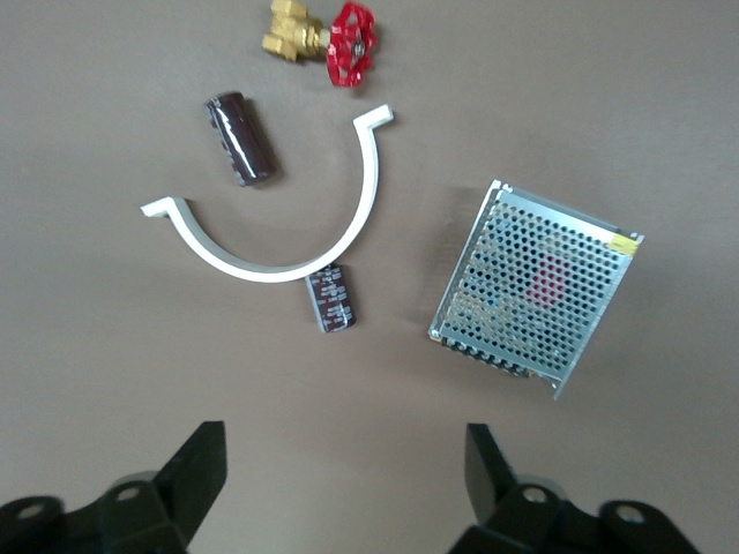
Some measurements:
The camera is separated from pixel (x=219, y=118) by 31.0 centimetres.
Seen from the camera, pixel (x=423, y=200) lies at a depth of 33.7 centimetres.
Measured point to point, pixel (x=61, y=246) and pixel (x=29, y=346) are 10.3 centimetres apart.
Pixel (x=61, y=246) lies at roughly 37.2 centimetres from the camera.
The distance from the camera to pixel (x=366, y=429) is 38.7 centimetres.
